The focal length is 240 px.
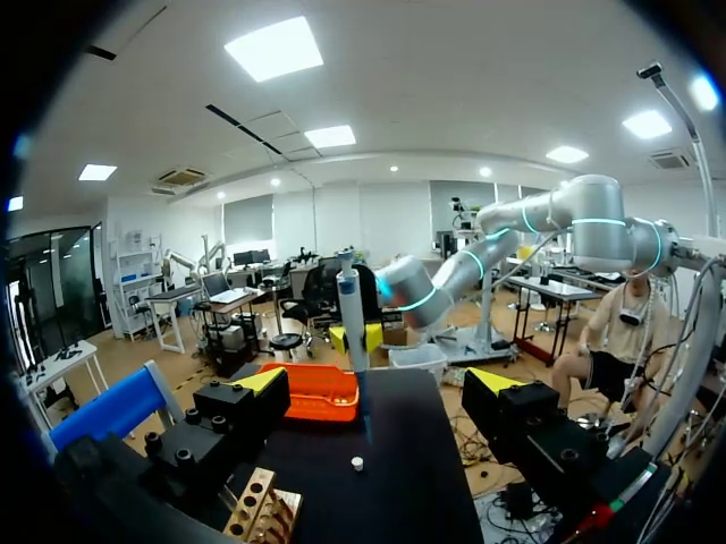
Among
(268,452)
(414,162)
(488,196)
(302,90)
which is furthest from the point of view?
(488,196)

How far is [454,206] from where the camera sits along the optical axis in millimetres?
2152

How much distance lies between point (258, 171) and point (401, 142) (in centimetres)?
244.9

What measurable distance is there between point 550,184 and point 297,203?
239.89 inches

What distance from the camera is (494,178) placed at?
4.499 metres

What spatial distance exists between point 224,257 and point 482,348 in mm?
3467

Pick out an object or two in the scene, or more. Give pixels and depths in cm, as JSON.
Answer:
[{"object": "stopper", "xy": [357, 462], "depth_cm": 37.0}, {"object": "orange tray", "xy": [312, 391], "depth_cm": 64.9}, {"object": "pipette", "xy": [353, 323], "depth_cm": 27.5}]

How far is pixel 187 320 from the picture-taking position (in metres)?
3.546

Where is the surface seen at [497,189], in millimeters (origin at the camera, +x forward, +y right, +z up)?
(5017, 2988, 2284)

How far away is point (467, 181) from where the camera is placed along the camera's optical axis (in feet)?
16.406

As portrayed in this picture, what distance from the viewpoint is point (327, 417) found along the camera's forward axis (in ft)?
1.707

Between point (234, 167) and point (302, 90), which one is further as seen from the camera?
point (234, 167)

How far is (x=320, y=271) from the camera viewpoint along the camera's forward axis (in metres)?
2.690

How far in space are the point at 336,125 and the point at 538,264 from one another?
12.457ft

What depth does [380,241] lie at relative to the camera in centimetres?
522.9

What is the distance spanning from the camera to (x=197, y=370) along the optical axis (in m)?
1.967

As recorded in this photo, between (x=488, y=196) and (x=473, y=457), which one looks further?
(x=488, y=196)

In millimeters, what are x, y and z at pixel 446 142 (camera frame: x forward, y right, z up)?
(3011, 1057, 2090)
